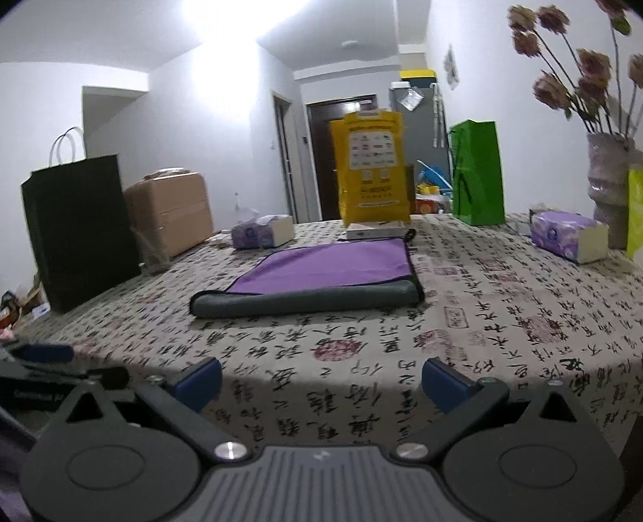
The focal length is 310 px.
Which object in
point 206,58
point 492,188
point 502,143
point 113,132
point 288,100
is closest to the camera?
point 492,188

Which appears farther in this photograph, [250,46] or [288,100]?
[288,100]

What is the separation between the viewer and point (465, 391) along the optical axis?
0.09 m

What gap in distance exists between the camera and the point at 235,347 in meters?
0.31

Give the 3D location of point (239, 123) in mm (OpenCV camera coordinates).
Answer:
(-862, -1467, 2958)

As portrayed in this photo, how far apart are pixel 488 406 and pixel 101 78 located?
3.88 meters

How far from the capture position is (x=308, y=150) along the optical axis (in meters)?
4.91

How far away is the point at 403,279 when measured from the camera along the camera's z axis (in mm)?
378

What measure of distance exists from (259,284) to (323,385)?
0.27 metres

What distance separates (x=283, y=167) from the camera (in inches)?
155.53

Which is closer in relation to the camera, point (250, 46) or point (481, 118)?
point (481, 118)

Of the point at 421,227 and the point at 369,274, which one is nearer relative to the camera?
the point at 369,274

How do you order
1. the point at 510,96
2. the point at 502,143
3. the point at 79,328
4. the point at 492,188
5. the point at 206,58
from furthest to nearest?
the point at 206,58 > the point at 502,143 > the point at 510,96 > the point at 492,188 > the point at 79,328

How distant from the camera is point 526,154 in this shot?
3.557 feet

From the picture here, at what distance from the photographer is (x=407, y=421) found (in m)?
0.21

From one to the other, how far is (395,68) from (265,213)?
3243 millimetres

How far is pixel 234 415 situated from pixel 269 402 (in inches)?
1.96

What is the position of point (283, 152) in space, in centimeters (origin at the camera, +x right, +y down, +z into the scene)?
(-51.6, -147.9, 399.8)

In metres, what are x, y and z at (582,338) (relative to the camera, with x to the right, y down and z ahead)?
(0.253, 0.068, 0.212)

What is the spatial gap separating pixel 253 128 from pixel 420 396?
3.36m

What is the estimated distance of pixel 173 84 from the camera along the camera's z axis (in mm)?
2933

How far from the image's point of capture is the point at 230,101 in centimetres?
290.6

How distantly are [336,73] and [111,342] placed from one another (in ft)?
16.77
